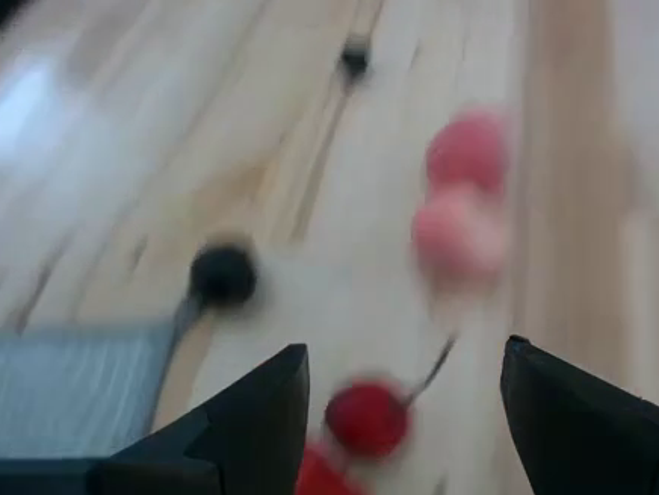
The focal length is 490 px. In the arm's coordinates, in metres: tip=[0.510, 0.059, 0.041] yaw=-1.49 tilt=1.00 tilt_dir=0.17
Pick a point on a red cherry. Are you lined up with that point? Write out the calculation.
Red cherry: pixel (365, 418)
Going straight down, the gripper lands at: (410, 414)
Gap right in the image ≈ -0.012 m
Gap up in the image ≈ -0.003 m
Image right, in the arm's axes = (cos(yaw), sin(yaw)) = (cos(-1.49), sin(-1.49)) = (0.081, -0.997)
Image up, in the arm's axes = (-sin(yaw), cos(yaw)) = (0.997, 0.081)
Move = gap right × image right + gap up × image up = -0.012 × (0.081, -0.997) + (-0.003) × (0.997, 0.081) = (-0.004, 0.012) m
New position = tip + move = (0.510, 0.059) + (-0.004, 0.012) = (0.506, 0.071) m
Distance to move = √((-0.004)² + 0.012²) = 0.013 m
Lined up (within 0.02 m)? 0.013 < 0.02, so yes
